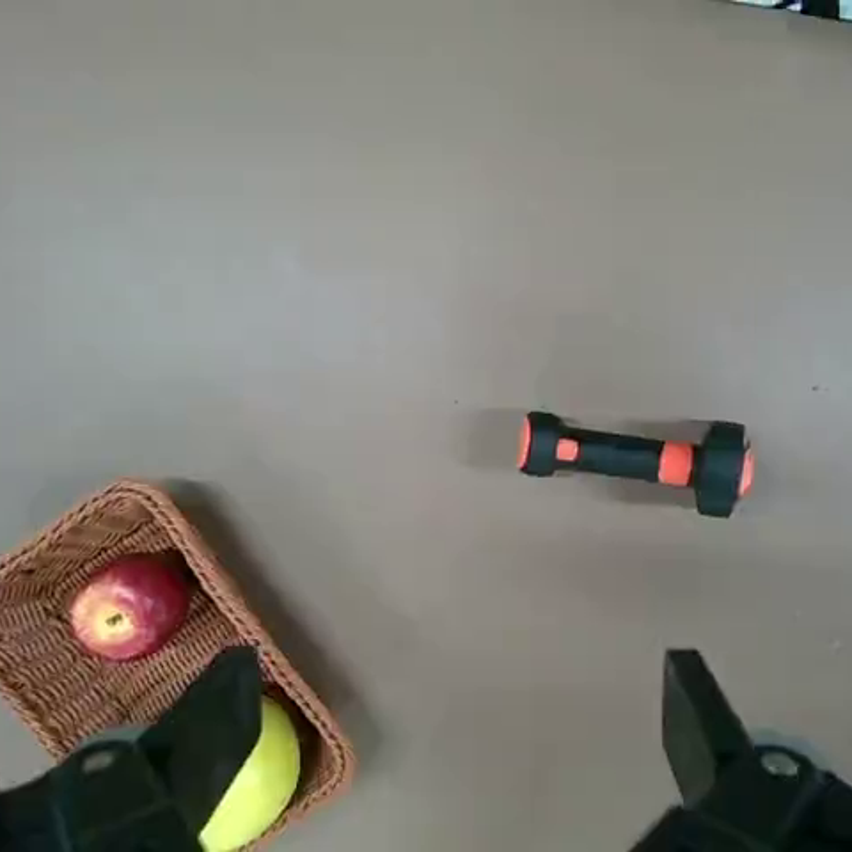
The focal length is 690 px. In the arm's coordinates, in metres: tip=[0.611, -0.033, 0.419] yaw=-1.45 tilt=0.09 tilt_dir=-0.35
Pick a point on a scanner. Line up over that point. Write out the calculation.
Scanner: pixel (638, 460)
Going straight down, the gripper lands at: (479, 474)
Offset right in the picture ≈ 0.118 m
Offset up in the picture ≈ 0.016 m
Picture right, in the arm's axes = (cos(yaw), sin(yaw)) = (cos(-1.45), sin(-1.45)) = (0.121, -0.993)
Picture up, in the arm's axes = (-sin(yaw), cos(yaw)) = (0.993, 0.121)
Move = offset right × picture right + offset up × picture up = 0.118 × (0.121, -0.993) + 0.016 × (0.993, 0.121) = (0.030, -0.115) m
New position = tip + move = (0.611, -0.033) + (0.030, -0.115) = (0.641, -0.148) m
Length of the move = √(0.030² + (-0.115)²) = 0.119 m
Already lined up (within 0.02 m)? 0.119 ≥ 0.02, so no
